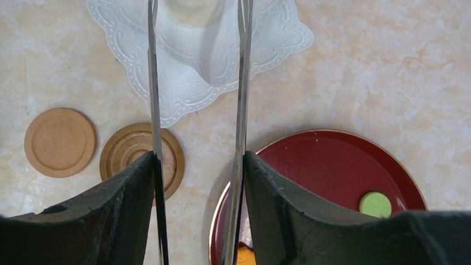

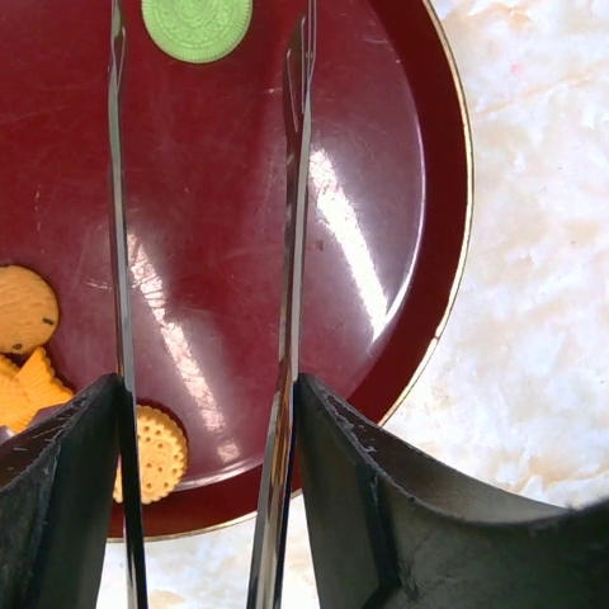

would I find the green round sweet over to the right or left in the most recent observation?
left
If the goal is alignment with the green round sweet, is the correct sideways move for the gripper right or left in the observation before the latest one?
right
